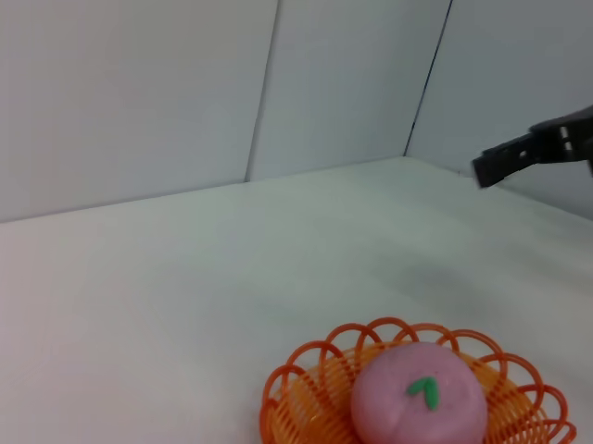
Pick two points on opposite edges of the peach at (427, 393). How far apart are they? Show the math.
True span ≈ 6.3 cm
Opposite edges: (352, 393), (484, 393)
Apparent span = 484 − 352 = 132 px
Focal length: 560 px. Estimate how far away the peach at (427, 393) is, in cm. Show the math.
Depth = focal length × true span / apparent span = 560 × 6.3 / 132 = 26.7 cm
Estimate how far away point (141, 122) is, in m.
0.505
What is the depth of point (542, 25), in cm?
77.2
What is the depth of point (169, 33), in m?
0.488
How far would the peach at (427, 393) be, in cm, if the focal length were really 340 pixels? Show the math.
Depth = focal length × true span / apparent span = 340 × 6.3 / 132 = 16.2 cm
